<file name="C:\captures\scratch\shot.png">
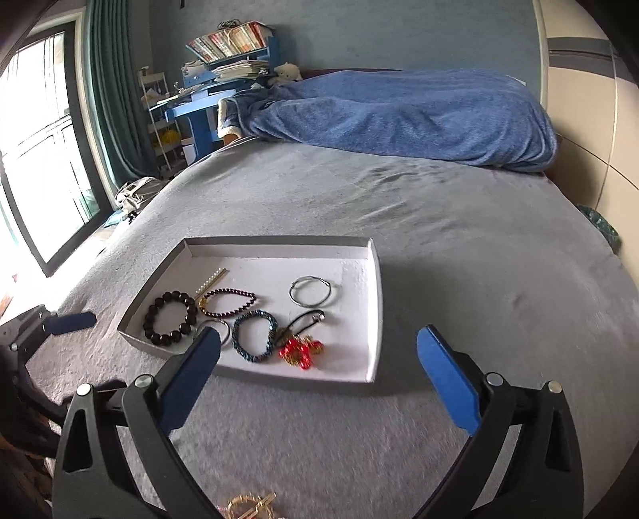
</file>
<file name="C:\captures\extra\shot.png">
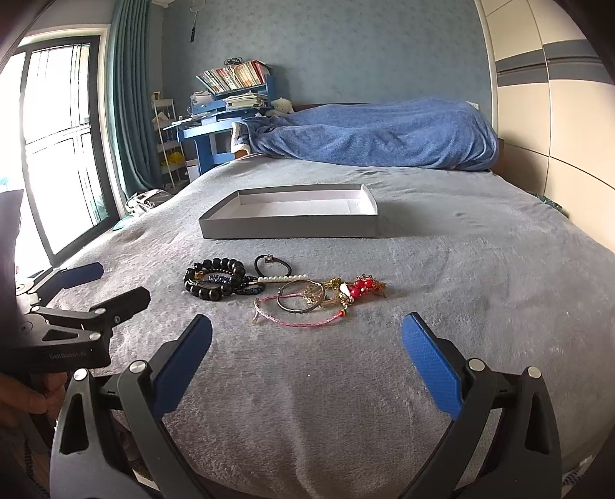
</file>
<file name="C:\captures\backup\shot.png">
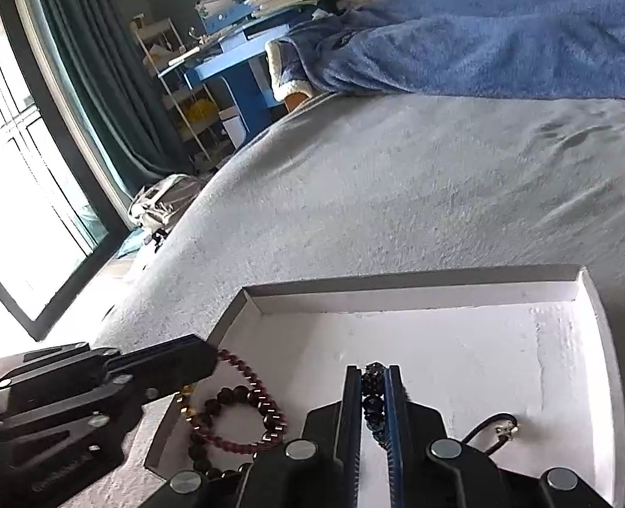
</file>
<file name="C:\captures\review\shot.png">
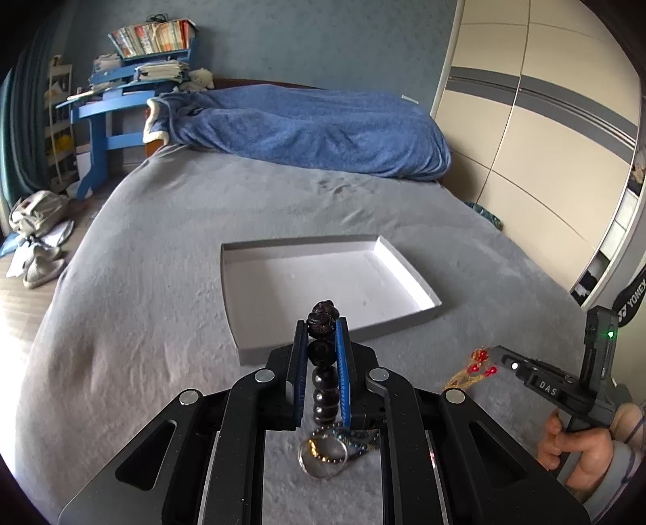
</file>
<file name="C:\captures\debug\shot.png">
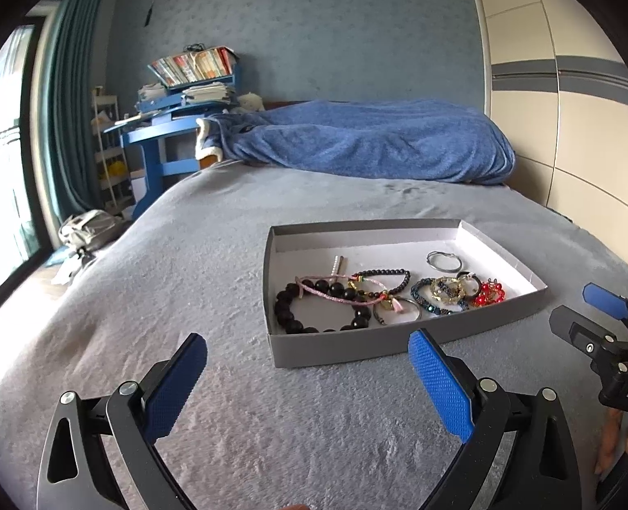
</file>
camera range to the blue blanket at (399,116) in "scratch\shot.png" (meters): 0.724
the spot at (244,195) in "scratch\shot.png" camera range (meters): 0.541
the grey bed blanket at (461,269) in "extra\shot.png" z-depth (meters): 0.256
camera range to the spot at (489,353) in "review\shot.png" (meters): 0.229
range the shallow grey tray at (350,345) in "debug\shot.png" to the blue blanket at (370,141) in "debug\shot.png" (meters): 0.917
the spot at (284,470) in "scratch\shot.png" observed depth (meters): 0.142
